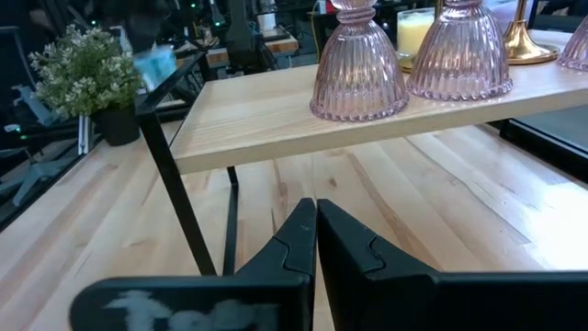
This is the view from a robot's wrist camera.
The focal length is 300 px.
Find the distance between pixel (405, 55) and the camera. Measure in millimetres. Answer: Maybe 309mm.
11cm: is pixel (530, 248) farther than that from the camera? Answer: Yes.
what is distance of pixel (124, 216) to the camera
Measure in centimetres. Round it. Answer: Roughly 39cm.
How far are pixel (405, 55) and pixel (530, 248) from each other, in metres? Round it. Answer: About 0.21m apart.
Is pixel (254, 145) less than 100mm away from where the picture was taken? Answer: No.
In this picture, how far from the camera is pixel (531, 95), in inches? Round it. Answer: About 7in from the camera.
